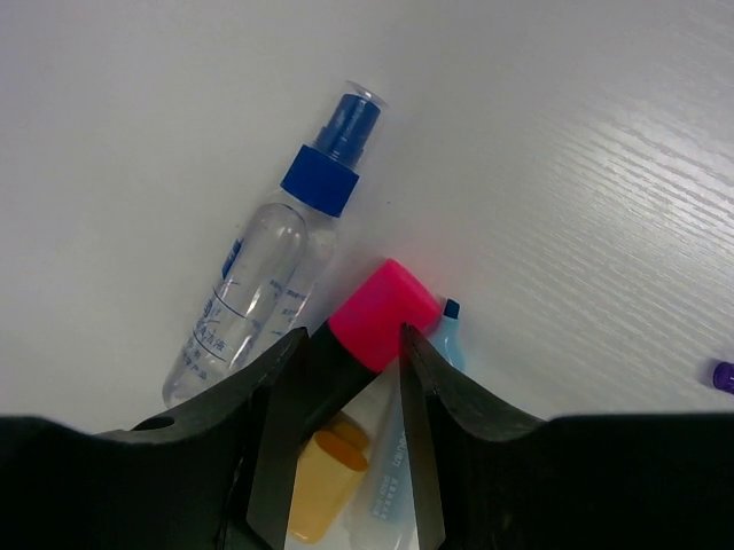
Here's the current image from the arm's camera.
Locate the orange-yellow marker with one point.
327,476
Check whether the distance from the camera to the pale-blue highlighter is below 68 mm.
no
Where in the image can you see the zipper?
I can't see the zipper here.
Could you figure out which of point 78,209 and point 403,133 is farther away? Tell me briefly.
Comparing how far point 78,209 and point 403,133 are from the camera, the farther is point 78,209.
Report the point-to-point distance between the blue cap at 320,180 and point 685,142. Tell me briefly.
The real-world distance between the blue cap at 320,180 and point 685,142 is approximately 116 mm.
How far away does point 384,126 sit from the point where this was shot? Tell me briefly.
From the viewpoint of this photo, point 384,126 is 161 mm away.
